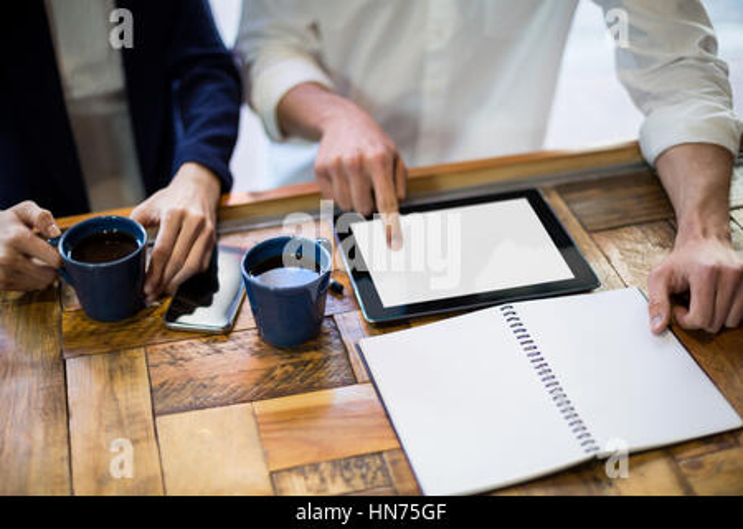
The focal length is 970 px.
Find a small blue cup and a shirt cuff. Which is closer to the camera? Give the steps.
Small blue cup: pixel (288, 301), depth: about 83.9 cm
Shirt cuff: pixel (281, 86), depth: about 120.8 cm
Comparison: 83.9 < 120.8
Answer: small blue cup
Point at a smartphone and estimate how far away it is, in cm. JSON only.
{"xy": [210, 296], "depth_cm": 92.3}
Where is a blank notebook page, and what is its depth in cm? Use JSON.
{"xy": [468, 405], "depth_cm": 82.1}
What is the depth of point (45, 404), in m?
0.829
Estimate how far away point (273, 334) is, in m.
0.874
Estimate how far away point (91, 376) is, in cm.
85.1
